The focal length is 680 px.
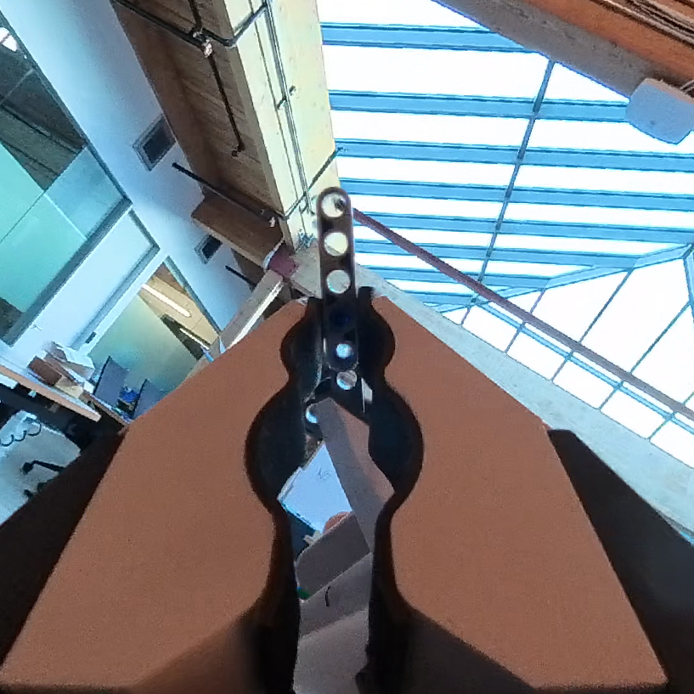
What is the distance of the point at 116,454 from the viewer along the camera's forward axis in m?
0.091

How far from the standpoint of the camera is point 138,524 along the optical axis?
0.265 ft

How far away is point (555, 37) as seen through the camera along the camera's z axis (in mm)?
2626

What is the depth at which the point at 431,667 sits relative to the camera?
0.225 ft

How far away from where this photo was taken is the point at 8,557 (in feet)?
0.251
